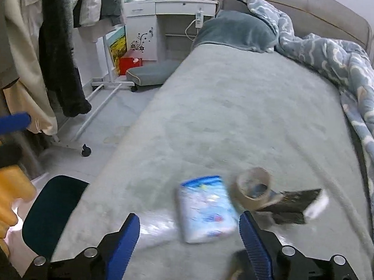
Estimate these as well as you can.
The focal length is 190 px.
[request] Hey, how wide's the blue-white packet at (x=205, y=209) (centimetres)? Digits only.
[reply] 5.9
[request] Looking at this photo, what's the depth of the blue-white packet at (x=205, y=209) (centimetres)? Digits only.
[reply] 19.4
